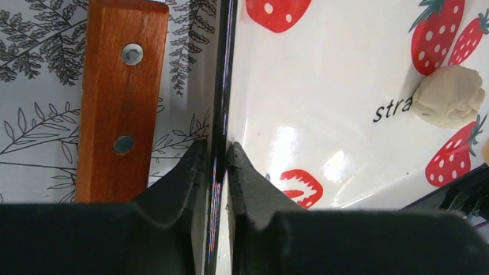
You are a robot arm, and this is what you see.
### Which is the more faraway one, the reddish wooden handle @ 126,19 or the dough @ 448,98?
My answer is the dough.

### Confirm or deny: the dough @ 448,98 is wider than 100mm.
No

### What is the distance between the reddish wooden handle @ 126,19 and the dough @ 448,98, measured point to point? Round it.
It comes to 21cm.

